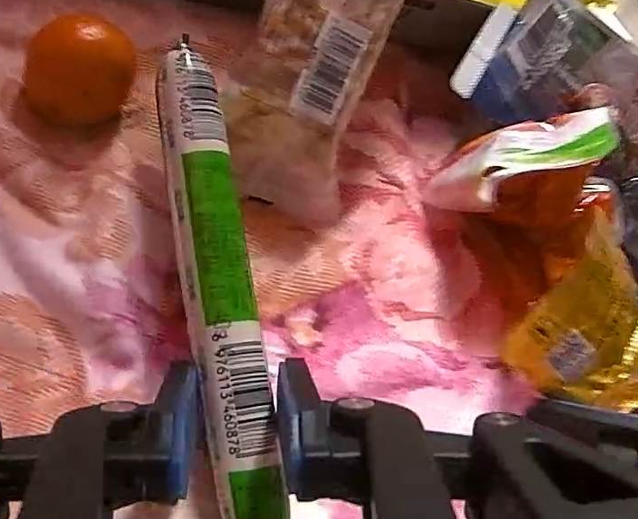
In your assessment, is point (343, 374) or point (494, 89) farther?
point (494, 89)

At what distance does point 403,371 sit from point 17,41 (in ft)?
0.516

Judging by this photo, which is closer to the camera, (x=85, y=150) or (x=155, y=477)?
(x=155, y=477)

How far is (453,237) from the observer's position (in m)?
0.232

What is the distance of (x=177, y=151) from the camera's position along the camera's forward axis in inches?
6.54

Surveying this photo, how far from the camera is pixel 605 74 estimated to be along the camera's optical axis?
0.255m

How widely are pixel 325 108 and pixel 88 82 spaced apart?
68 mm

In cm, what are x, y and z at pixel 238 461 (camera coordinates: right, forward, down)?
(-1.7, 13.9, 4.4)

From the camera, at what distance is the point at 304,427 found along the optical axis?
11.1 centimetres

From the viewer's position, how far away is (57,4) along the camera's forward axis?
0.200 metres

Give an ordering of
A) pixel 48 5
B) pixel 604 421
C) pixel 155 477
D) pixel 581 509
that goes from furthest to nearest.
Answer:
1. pixel 48 5
2. pixel 604 421
3. pixel 155 477
4. pixel 581 509

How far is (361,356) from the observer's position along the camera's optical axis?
19.6 cm

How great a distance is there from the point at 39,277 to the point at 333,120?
3.67 inches

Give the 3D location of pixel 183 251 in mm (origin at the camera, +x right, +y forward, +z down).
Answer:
(-33, 163, -2)

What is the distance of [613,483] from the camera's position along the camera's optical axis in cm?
8.1

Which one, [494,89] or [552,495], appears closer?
[552,495]

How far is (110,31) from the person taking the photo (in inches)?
6.93

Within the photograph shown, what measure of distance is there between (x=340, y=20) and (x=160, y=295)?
9.4 centimetres

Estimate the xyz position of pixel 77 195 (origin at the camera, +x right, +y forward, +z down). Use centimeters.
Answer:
(-6.8, 17.8, -1.8)

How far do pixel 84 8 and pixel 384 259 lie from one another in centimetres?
13.1

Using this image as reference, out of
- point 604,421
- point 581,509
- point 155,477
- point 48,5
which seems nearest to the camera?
point 581,509

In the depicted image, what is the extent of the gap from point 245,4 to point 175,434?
17.2 centimetres

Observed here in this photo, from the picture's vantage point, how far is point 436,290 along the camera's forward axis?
21.9 cm
